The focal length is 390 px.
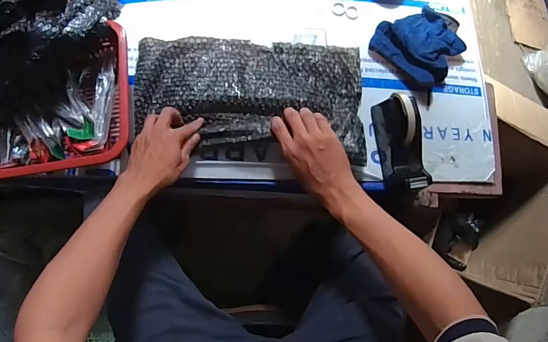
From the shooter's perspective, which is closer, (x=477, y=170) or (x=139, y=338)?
(x=139, y=338)

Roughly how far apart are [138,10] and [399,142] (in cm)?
54.3

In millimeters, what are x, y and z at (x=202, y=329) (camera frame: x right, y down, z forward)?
(-95, 223, 507)

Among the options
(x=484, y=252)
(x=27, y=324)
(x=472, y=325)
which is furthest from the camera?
(x=484, y=252)

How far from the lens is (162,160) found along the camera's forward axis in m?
0.531

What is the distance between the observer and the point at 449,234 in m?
1.078

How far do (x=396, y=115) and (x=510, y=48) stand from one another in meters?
1.113

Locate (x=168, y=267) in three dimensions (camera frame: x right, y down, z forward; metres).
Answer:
(-0.161, 0.150, 0.578)

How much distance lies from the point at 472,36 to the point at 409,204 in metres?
0.377

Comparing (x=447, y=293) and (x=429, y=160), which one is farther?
(x=429, y=160)

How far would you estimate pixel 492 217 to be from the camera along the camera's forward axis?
1.035 metres

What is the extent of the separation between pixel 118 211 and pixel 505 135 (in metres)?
0.884

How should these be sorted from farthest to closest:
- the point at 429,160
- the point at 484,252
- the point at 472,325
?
the point at 484,252, the point at 429,160, the point at 472,325

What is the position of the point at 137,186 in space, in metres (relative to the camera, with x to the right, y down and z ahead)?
(-0.175, 0.019, 0.480)

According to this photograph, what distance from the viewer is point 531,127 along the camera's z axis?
0.814 meters

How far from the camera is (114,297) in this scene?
1.759 feet

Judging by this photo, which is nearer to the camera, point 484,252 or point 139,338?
point 139,338

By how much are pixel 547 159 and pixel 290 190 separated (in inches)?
28.38

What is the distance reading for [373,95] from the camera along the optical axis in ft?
2.203

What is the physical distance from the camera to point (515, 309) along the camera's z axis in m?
0.820

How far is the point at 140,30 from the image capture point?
0.678m

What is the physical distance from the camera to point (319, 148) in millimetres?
544

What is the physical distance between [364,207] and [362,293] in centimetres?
17.3
